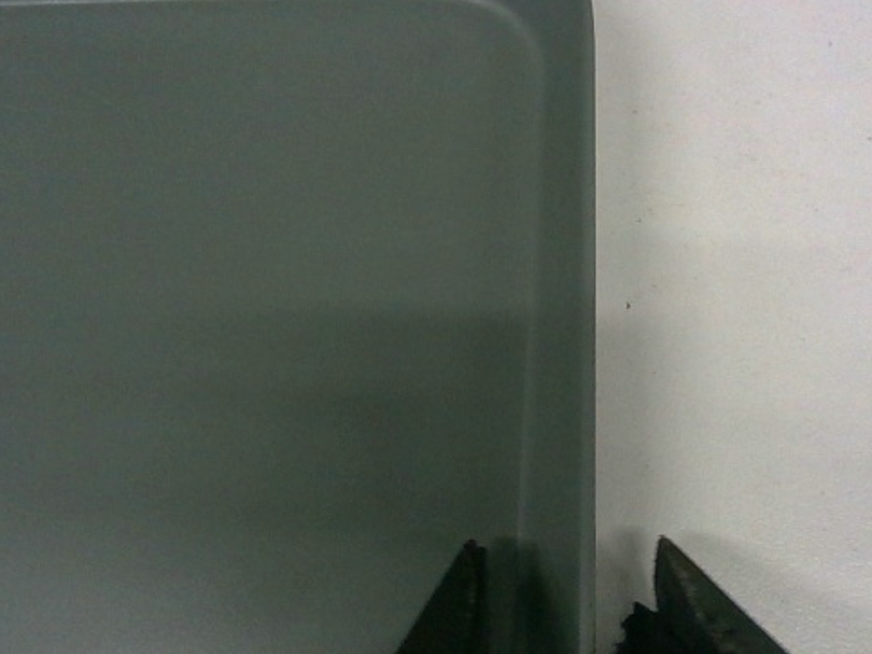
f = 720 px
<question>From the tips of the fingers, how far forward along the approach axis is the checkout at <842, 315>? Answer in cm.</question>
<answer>~3.8 centimetres</answer>
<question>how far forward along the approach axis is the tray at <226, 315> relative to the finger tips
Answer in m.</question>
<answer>~0.035 metres</answer>
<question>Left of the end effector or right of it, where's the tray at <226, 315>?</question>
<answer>left</answer>
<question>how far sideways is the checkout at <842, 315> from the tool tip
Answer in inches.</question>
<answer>right by 2.0 inches</answer>
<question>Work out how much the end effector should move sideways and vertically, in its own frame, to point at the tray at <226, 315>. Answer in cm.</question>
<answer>left by 5.4 centimetres; up by 2.2 centimetres</answer>
